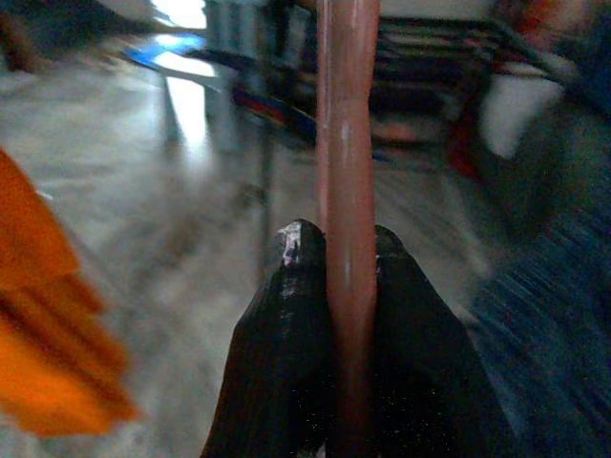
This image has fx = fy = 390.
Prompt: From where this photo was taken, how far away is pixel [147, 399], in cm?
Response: About 76.2cm

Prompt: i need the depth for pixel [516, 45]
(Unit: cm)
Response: About 82.4cm

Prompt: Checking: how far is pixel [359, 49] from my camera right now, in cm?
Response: About 7.0cm

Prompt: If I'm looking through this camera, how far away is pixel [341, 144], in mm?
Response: About 69mm

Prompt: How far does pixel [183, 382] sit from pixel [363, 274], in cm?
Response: About 83.0cm

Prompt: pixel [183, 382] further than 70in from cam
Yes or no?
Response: No

